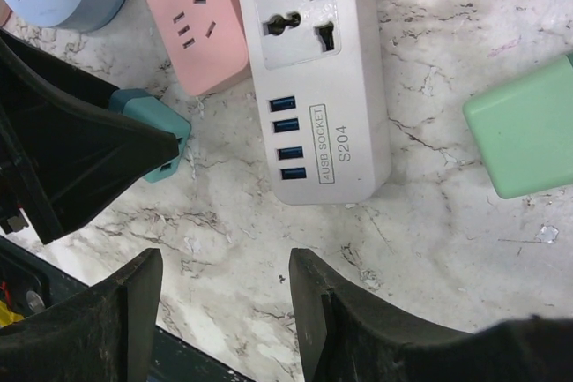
1. So in this shot, is the white power strip at (312, 32) right or left of the pink power strip at (198, 20)?
right
2. Which side of the image would the green adapter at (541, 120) move toward on its way to the pink power strip at (198, 20), the left or the right?
left
3. In the photo, compared with the green adapter, is the white power strip at (312, 32) down or up?
up
